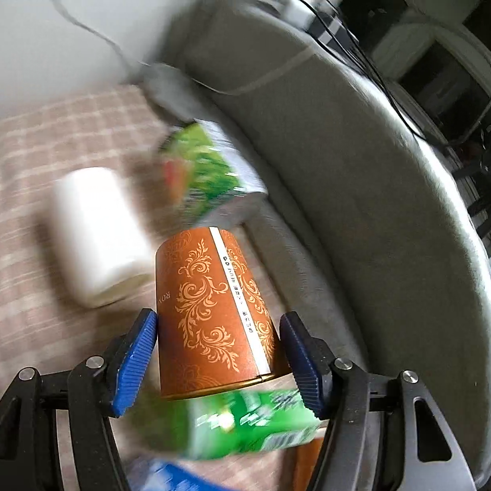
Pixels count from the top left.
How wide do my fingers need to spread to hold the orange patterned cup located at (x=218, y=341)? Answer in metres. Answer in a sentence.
To grasp the orange patterned cup located at (x=218, y=341), the gripper must open about 0.048 m.
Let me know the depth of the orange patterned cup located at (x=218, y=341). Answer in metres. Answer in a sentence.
The distance from the camera to the orange patterned cup located at (x=218, y=341) comes out to 0.090 m.
